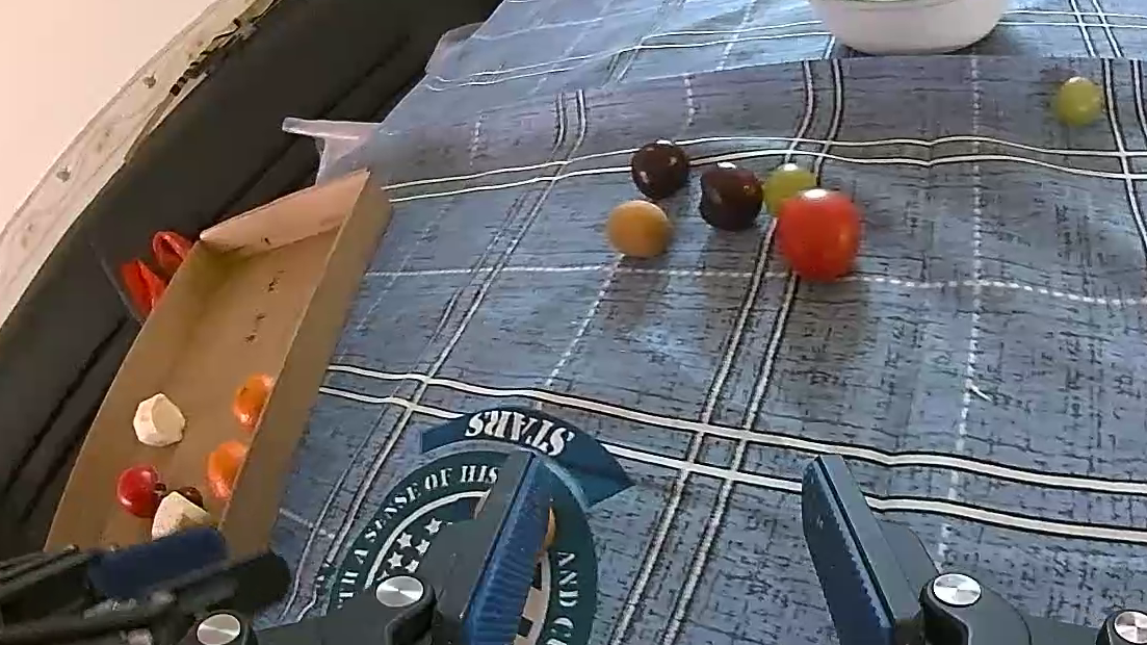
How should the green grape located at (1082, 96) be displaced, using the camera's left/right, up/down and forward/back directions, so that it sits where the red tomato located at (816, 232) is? Left by 132 mm, then down by 67 mm, then back by 7 mm
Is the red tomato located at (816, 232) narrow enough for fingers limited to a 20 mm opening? No
